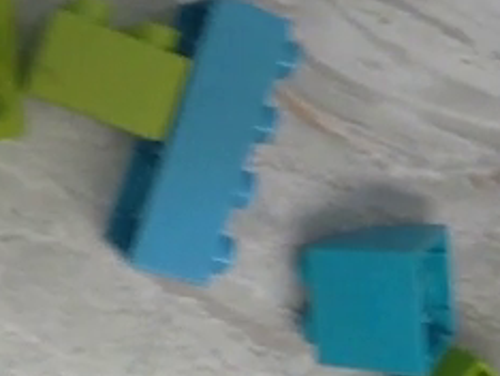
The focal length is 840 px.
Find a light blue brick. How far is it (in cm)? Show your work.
Position in the image: (377, 280)
Edge pixels: (373, 226), (383, 371)
Span in pixels = √((383 − 373)² + (371 − 226)²) = 145 px
True span ≈ 3.7 cm
Distance = focal length × true span / span in pixels = 840 × 3.7 / 145 = 21.4 cm
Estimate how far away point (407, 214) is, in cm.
23.5
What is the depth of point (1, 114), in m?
0.184
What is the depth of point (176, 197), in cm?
18.5
